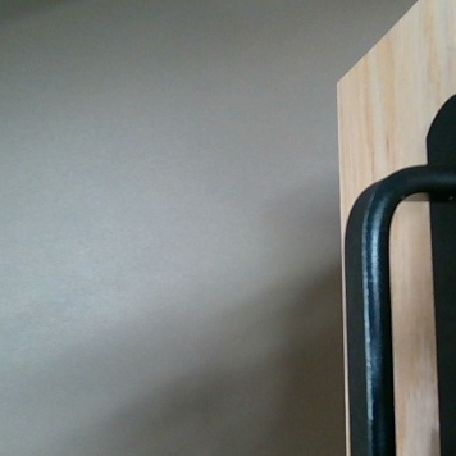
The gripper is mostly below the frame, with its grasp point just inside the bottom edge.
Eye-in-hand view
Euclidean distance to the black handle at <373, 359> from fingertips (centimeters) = 7.5
